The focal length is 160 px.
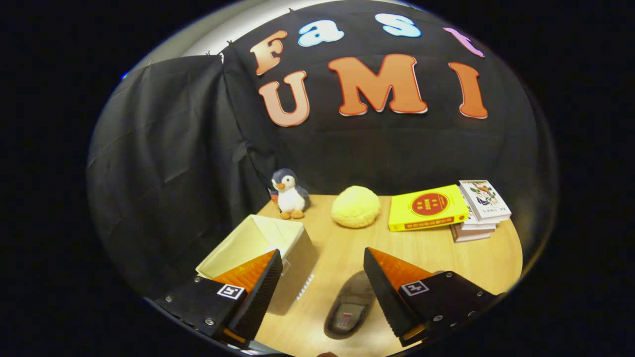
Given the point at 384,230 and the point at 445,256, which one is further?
the point at 384,230

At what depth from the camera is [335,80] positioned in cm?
55.2

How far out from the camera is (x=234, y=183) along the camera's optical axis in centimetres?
93.4

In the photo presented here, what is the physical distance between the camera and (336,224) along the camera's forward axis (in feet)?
1.876

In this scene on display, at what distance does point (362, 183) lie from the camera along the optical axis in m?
0.752

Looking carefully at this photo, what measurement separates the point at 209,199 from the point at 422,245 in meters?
1.061

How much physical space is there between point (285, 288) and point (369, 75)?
0.831 m

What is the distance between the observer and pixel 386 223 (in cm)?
51.3

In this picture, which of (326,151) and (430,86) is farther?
(326,151)

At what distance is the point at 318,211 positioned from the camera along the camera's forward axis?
66.9 centimetres

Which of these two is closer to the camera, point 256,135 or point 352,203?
point 352,203

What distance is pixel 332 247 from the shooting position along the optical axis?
1.552 ft

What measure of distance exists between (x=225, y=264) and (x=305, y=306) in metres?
0.246

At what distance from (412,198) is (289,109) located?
726 mm

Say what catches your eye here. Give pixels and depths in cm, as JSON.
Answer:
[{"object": "cream storage box", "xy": [258, 238], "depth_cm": 45.9}, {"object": "round yellow cushion", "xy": [355, 207], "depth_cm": 49.4}, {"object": "yellow book", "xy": [426, 207], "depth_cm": 44.7}, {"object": "plush penguin", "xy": [290, 194], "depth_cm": 63.0}]

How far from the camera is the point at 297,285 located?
33.0 centimetres

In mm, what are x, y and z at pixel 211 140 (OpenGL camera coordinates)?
(-700, 324, -816)

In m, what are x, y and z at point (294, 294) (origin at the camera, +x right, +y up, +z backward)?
(-0.069, -0.314, -0.315)
